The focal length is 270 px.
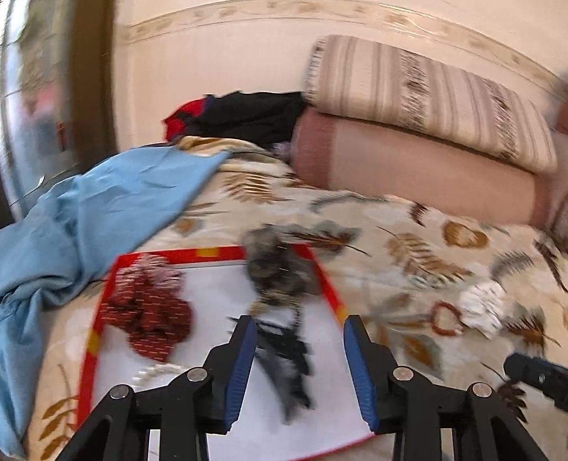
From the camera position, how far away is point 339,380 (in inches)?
8.68

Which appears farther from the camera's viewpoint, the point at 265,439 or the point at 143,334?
the point at 143,334

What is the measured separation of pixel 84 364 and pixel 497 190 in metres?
0.897

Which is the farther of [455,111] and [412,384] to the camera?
[455,111]

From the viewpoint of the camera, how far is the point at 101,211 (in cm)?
41.6

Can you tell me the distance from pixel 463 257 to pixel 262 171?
489 mm

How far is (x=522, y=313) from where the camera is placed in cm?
29.7

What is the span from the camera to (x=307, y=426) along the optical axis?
18.0 centimetres

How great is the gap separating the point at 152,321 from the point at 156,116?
3.644 feet

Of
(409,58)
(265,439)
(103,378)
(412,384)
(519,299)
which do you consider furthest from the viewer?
(409,58)

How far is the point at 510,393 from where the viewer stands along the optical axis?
185 millimetres

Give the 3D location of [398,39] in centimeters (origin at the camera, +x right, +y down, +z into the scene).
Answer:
(36.3, -65.3, 67.5)

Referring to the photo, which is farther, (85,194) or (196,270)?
(85,194)

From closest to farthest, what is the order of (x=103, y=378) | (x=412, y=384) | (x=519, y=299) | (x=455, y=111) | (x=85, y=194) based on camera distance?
(x=412, y=384) → (x=103, y=378) → (x=519, y=299) → (x=85, y=194) → (x=455, y=111)

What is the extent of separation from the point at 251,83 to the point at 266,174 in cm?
47.0

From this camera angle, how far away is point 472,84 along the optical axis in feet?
1.804

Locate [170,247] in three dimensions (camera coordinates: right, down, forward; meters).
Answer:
(-0.171, 0.023, 0.379)

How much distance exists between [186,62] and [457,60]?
1.004m

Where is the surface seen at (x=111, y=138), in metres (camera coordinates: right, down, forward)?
(-0.784, -0.432, 0.994)

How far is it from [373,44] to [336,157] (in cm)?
37.8

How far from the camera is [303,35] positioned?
0.752 metres

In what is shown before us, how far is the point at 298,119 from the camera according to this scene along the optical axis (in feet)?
2.417

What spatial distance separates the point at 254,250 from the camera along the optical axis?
0.934 feet
